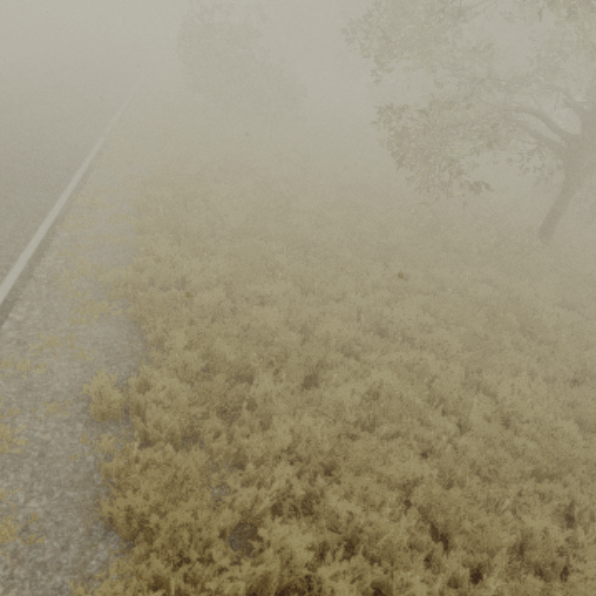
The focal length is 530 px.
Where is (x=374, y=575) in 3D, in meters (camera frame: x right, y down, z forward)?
(0.84, 2.97, 6.13)

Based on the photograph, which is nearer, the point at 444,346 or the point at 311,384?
the point at 311,384

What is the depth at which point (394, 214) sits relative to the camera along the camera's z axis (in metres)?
17.2

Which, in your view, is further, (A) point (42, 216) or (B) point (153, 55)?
(B) point (153, 55)

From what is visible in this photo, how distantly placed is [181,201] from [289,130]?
1495cm

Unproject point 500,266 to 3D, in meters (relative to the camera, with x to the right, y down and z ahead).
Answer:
(5.60, -0.93, 14.49)

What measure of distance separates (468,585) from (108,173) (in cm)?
1432

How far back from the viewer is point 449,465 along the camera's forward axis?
7.41m

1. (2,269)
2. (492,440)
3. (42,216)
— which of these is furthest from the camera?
(42,216)

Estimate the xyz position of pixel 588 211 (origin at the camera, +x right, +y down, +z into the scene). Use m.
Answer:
(11.84, -3.59, 21.06)

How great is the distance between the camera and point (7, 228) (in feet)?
36.9

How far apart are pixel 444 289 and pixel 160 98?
2097 centimetres

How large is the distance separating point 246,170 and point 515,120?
9404mm

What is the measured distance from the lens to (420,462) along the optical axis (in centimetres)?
779

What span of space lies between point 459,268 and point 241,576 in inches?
410

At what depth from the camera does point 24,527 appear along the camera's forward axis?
5.87 meters

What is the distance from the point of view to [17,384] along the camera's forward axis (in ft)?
25.0

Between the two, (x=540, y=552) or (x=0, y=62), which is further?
(x=0, y=62)

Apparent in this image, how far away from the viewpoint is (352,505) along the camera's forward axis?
6393 mm

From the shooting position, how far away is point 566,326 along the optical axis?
37.9 feet

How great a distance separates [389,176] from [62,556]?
18.7 metres

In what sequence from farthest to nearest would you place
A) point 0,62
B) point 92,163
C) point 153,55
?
point 153,55 → point 0,62 → point 92,163

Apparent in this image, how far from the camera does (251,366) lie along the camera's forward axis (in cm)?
886
